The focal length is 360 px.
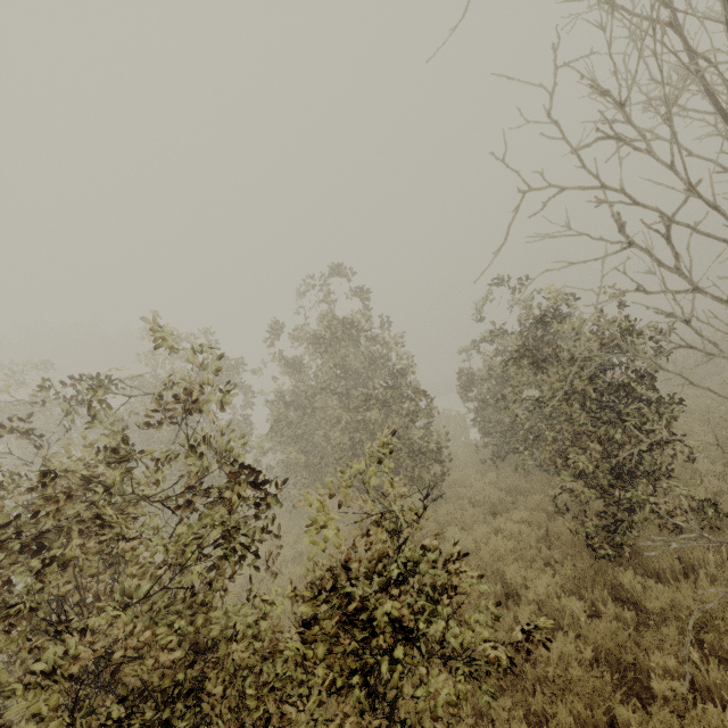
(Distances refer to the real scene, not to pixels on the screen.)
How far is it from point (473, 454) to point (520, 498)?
3793mm

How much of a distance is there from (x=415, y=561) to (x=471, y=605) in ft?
15.0

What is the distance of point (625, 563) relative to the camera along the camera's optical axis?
18.8ft

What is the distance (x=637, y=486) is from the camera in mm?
5727

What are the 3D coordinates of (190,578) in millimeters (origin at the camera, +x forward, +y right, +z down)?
(2281, -1087, 1344)

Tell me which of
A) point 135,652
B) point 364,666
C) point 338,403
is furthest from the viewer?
point 338,403

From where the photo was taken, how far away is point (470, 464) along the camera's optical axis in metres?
12.2

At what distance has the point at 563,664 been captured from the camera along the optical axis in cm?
418

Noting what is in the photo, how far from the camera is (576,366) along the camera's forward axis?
5.50 meters

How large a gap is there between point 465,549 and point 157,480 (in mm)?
6385

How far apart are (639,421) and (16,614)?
291 inches

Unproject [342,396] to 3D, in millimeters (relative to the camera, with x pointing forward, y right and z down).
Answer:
(10172, -588, 906)

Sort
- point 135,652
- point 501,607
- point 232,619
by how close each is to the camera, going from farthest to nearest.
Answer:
point 501,607, point 135,652, point 232,619

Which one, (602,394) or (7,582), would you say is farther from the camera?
(602,394)

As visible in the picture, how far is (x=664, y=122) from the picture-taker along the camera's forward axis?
11.9ft

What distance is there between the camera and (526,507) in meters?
8.33

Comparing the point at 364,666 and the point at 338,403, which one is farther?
the point at 338,403

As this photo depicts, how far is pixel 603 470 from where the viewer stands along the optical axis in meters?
6.07

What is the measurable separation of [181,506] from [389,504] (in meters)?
1.55

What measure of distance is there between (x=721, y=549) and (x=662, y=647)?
8.55 ft

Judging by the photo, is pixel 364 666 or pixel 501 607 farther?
pixel 501 607

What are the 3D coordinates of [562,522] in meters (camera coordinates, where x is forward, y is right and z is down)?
(7.09, 3.86, 3.09)

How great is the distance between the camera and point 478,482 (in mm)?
10453
